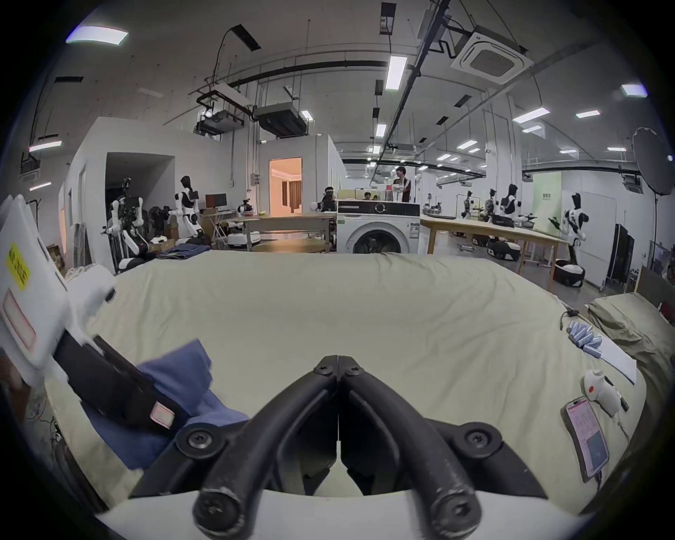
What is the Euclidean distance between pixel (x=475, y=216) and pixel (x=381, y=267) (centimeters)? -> Approximately 650 centimeters.
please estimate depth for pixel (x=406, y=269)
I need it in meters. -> Depth: 0.74 meters.
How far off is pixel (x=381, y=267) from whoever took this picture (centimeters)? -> About 76 centimeters.
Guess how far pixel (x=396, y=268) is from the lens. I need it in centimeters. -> It's 74 centimeters away.
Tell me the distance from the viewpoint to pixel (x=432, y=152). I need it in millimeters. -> About 6973 millimeters.
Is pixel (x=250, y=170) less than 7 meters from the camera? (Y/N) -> Y
